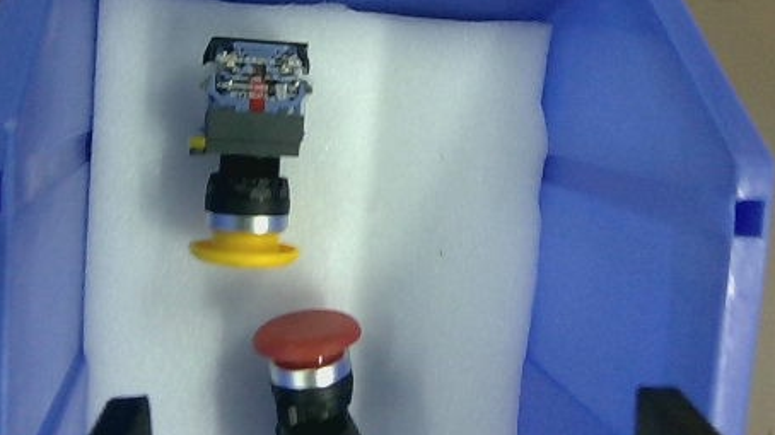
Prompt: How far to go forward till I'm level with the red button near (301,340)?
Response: That'd be 11 centimetres.

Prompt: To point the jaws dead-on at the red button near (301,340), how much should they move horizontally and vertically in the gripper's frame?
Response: It's 2 centimetres left and 3 centimetres down.

